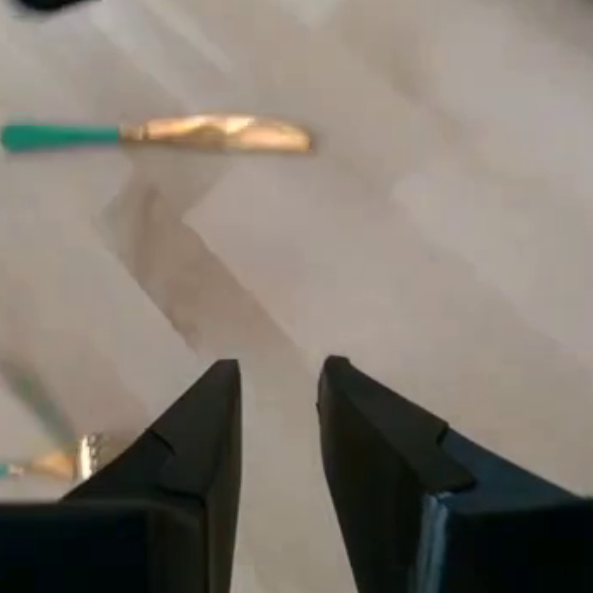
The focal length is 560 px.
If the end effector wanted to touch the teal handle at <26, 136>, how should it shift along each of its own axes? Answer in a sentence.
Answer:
Relative to the gripper's fingertips, the teal handle at <26, 136> is positioned 15.1 centimetres to the left, 2.4 centimetres up and 31.1 centimetres forward.
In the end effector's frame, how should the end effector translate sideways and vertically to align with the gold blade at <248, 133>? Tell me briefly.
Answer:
It's 0.2 centimetres to the right and 3.0 centimetres up.
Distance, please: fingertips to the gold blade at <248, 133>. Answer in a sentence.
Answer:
The gold blade at <248, 133> is located 25.7 centimetres from the end effector's fingertips.
